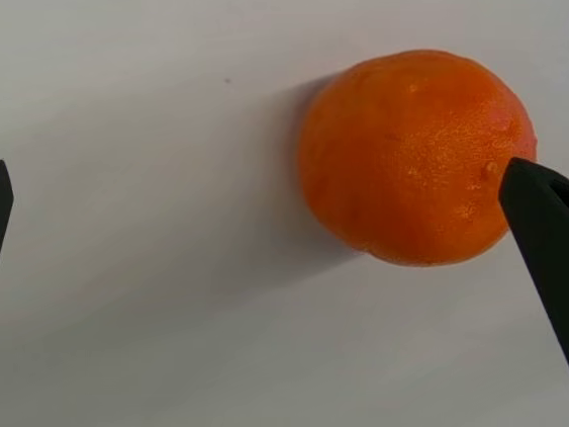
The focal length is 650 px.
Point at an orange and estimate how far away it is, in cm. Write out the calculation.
Pixel: (414, 131)
Edge pixels: (373, 254), (452, 54)
Size in the image = √((452 − 373)² + (254 − 54)²) = 215 px
True size ≈ 6.7 cm
Depth = focal length × true size ÷ size in the image = 650 × 6.7 ÷ 215 = 20.3 cm
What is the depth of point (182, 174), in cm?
24.5
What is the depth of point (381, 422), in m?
0.284
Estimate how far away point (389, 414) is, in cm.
28.4
